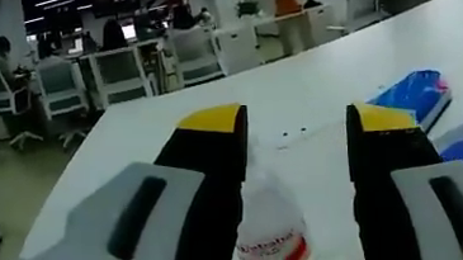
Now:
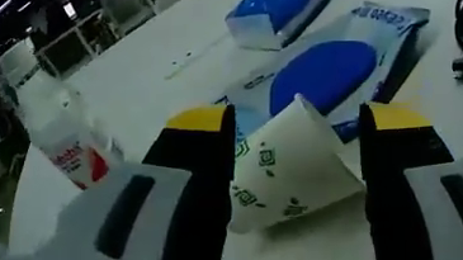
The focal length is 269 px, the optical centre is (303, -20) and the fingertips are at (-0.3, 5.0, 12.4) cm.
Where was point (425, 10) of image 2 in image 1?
out of view
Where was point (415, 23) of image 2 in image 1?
out of view
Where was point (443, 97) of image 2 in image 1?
out of view
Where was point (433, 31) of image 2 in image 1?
out of view
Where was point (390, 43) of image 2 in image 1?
out of view
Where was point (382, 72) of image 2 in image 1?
out of view
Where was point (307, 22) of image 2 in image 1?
[437, 117]
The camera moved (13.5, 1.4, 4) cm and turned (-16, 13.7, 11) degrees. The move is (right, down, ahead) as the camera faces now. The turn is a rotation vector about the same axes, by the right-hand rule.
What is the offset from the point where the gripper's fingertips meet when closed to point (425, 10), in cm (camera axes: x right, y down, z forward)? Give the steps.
Same point in image 1: out of view, so can't triangulate
Estimated depth ≈ 24.1 cm
Right of the camera ≈ 11.9 cm
Down from the camera ≈ 3.0 cm
From the fingertips = (right, down, depth) − fingertips = (11.9, 3.0, 24.1) − (-0.3, 5.0, 12.4) = (12.2, -2.0, 11.7) cm
Between the fingers? no
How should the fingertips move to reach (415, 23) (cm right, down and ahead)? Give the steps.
Same point in image 1: out of view, so can't triangulate
Estimated depth ≈ 23.1 cm
Right of the camera ≈ 10.4 cm
Down from the camera ≈ 4.0 cm
From the fingertips = (right, down, depth) − fingertips = (10.4, 4.0, 23.1) − (-0.3, 5.0, 12.4) = (10.7, -1.0, 10.7) cm
Between the fingers? no
